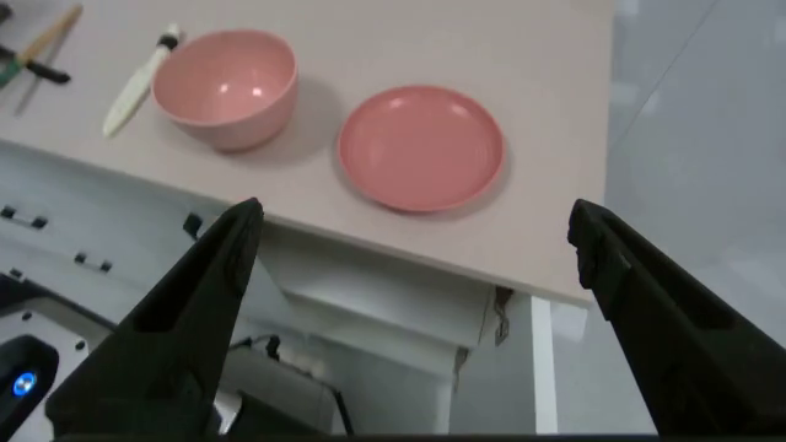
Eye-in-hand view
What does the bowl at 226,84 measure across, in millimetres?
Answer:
152 mm
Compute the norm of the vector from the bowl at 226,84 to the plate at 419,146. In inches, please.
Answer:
9.2 in
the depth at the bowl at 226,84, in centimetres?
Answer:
45.9 cm
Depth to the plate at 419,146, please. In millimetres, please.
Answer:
437 mm
